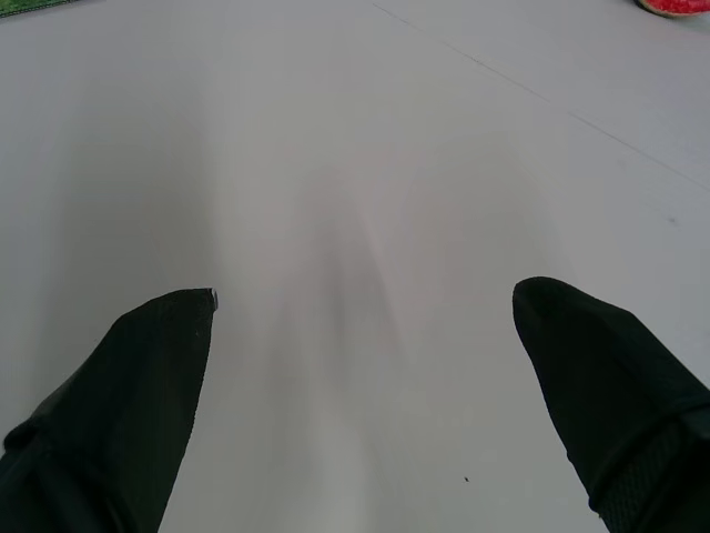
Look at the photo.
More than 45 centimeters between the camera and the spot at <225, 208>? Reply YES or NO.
NO

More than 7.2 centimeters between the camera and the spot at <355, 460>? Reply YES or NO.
YES

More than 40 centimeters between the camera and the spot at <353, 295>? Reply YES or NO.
NO

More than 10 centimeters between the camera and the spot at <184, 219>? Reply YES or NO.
YES

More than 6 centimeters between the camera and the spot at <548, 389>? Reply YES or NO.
YES

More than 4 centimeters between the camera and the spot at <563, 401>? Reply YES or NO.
YES

